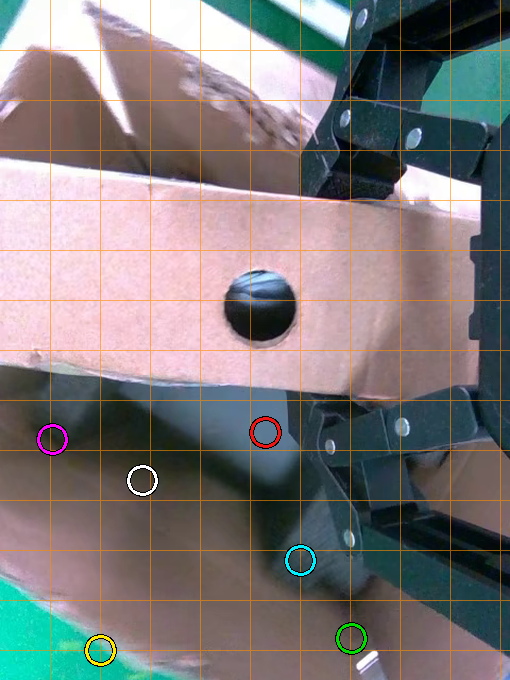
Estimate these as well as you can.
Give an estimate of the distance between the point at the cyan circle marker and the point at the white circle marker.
That's roughly 6.3in.

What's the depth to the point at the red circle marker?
Close to 19.6in.

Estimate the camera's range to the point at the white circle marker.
Its depth is about 17.2in.

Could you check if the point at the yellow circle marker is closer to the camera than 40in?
yes

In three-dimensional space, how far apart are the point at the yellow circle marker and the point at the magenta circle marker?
My estimate is 8.9in.

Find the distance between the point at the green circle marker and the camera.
It's roughly 15.8in from the lens.

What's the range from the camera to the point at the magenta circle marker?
About 16.5in from the camera.

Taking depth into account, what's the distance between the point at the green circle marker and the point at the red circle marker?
~7.9in

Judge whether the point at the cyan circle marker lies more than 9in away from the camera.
yes

